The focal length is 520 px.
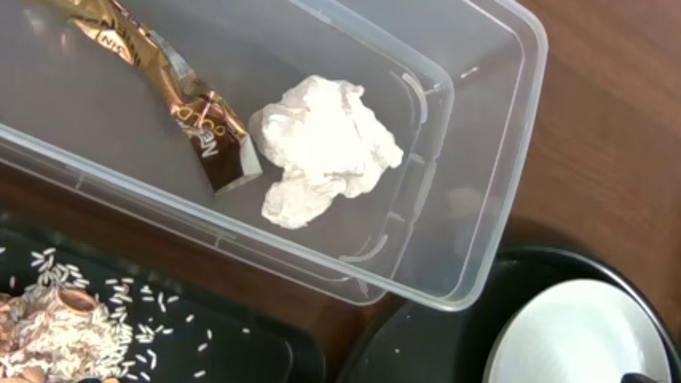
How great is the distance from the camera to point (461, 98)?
1.247ft

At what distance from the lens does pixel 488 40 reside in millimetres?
339

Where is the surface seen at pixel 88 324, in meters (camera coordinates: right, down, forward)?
(-0.142, 0.075, 0.294)

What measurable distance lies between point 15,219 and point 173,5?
16.1cm

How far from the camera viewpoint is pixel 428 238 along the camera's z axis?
339mm

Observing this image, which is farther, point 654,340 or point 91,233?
point 654,340

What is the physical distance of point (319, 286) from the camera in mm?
348

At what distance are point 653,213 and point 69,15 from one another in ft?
1.618

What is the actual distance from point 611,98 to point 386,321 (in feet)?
1.004

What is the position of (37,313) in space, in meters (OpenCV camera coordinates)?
(-0.164, 0.066, 0.284)

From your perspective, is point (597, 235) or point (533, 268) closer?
point (533, 268)

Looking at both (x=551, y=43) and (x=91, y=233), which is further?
(x=551, y=43)

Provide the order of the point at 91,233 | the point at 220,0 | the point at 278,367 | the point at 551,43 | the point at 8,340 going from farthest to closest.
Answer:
the point at 551,43
the point at 220,0
the point at 278,367
the point at 91,233
the point at 8,340

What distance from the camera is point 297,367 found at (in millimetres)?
334

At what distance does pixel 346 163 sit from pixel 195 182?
9.6cm

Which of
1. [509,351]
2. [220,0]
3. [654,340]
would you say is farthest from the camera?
[654,340]

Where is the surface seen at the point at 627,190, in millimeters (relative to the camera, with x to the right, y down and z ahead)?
(265, -1, 464)

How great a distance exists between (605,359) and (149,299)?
361 millimetres

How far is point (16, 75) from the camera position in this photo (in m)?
0.308

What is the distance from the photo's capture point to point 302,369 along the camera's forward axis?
0.333 metres

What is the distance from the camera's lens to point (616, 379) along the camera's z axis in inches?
16.45

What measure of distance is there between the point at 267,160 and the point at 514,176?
0.510ft

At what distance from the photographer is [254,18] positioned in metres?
0.362
